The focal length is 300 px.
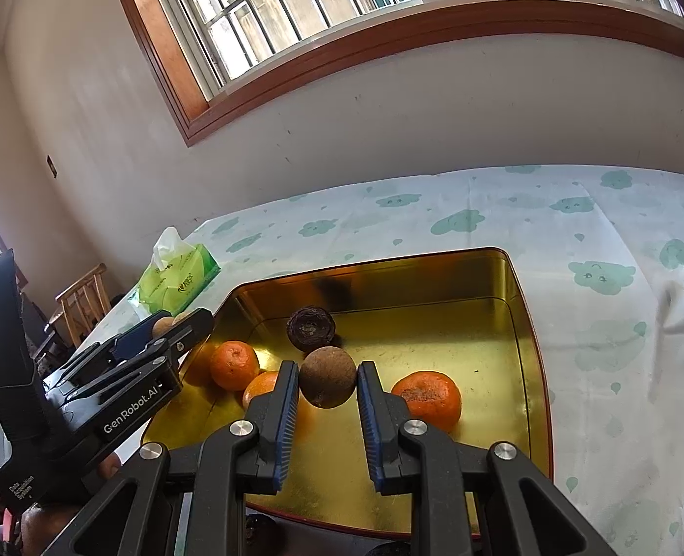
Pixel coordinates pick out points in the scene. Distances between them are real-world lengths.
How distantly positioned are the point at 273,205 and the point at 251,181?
0.837 ft

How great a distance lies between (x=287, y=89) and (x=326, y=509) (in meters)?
0.71

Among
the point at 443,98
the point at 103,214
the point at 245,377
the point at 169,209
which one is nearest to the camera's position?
the point at 245,377

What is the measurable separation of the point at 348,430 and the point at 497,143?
543 mm

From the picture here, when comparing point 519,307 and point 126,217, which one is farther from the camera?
point 126,217

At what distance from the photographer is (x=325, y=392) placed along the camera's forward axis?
0.11m

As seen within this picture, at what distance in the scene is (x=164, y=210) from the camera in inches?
42.17

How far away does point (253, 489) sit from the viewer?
0.06 m

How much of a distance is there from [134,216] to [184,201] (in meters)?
0.50

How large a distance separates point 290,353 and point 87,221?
2318mm

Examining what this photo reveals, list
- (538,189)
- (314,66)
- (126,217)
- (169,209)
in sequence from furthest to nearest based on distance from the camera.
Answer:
(126,217) → (169,209) → (314,66) → (538,189)

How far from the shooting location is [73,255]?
198.6cm

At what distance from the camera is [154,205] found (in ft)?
3.54

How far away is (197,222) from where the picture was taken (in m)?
1.03

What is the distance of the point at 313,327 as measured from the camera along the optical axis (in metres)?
0.23

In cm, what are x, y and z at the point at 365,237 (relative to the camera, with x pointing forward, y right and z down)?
(37.3, 2.9, -5.0)

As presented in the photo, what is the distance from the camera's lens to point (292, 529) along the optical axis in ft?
0.42

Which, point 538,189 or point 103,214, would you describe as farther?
point 103,214

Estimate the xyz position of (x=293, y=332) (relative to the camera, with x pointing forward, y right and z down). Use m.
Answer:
(0.235, -0.038, 0.043)

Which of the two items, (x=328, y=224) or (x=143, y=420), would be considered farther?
(x=328, y=224)

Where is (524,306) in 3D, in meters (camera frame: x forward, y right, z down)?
(0.144, 0.101, 0.014)

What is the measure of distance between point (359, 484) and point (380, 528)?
32 millimetres

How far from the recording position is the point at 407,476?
6.3 cm
